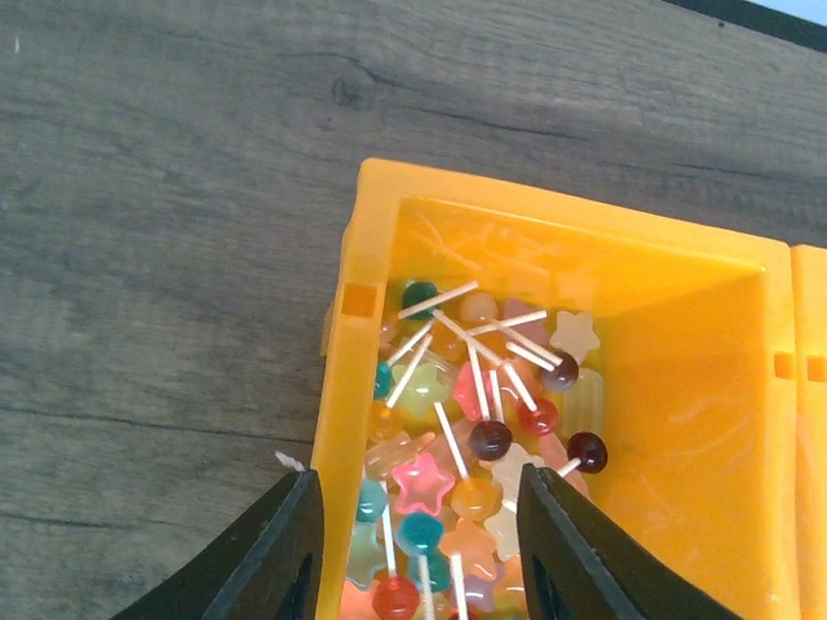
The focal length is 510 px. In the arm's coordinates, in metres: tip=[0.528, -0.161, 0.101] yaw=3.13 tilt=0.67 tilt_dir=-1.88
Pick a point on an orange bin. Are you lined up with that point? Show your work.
Orange bin: at (711, 328)
Going straight down, the gripper lands at: (371, 466)
Error right in the picture: about 0.091 m
Error up in the picture: about 0.039 m
Picture right, in the arm's axes = (cos(yaw), sin(yaw)) = (cos(3.13), sin(3.13)) = (-1.000, 0.012)
Picture up, in the arm's axes = (-sin(yaw), cos(yaw)) = (-0.012, -1.000)
Move = error right * picture right + error up * picture up = 0.091 * (-1.000, 0.012) + 0.039 * (-0.012, -1.000) = (-0.091, -0.038) m
Goal = tip + move = (0.528, -0.161) + (-0.091, -0.038) = (0.437, -0.199) m
Length of the move = sqrt((-0.091)^2 + (-0.038)^2) = 0.099 m
Lined up (within 0.02 m)? 0.099 >= 0.02, so no
